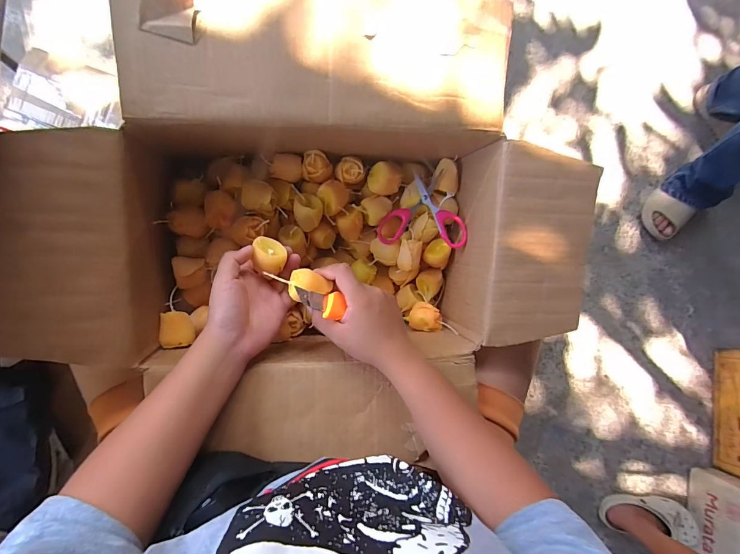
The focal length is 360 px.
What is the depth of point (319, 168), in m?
0.436
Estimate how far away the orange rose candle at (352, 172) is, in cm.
47.0
